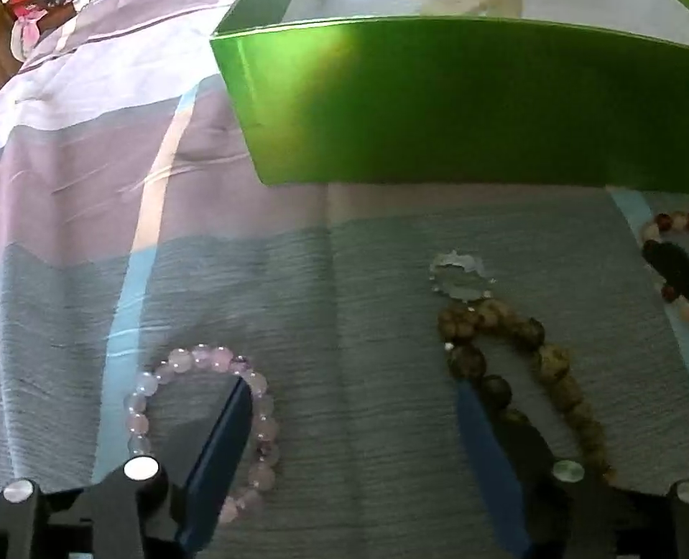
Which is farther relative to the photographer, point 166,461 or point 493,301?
point 493,301

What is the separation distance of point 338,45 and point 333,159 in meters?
0.051

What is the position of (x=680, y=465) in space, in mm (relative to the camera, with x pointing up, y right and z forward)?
(-61, 108, 102)

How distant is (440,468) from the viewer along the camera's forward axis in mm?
117

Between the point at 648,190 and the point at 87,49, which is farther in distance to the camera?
the point at 87,49

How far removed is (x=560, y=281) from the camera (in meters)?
0.145

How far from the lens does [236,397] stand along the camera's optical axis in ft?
0.333

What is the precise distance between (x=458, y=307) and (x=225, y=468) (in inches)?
3.51

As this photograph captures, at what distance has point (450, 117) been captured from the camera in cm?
14.5

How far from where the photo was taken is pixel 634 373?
0.122m

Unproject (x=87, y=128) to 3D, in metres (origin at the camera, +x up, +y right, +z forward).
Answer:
(0.098, -0.168, 0.241)

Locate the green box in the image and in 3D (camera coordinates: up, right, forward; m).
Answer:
(497,133), at (0.054, 0.056, 0.149)

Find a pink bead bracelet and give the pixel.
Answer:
[152, 391]

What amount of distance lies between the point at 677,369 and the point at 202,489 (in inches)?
5.90

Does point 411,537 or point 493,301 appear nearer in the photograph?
point 411,537

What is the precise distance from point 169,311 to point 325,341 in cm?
6.1

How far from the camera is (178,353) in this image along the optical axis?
146 millimetres

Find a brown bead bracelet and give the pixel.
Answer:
[555, 362]

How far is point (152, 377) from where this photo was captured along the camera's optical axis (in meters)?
0.142

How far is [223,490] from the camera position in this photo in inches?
3.31
